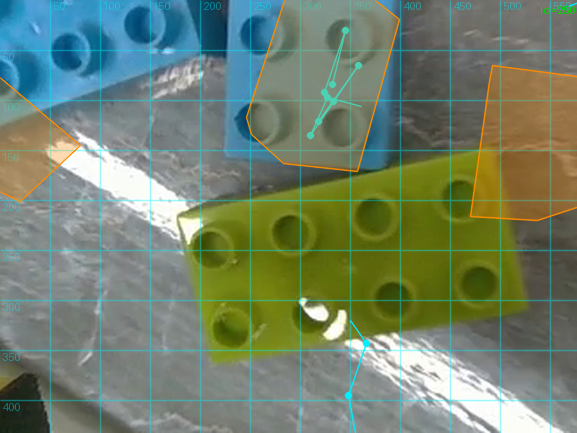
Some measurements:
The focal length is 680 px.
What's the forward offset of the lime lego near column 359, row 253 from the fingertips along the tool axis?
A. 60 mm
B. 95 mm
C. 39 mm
C
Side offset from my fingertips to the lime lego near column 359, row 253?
Left: 3 mm.
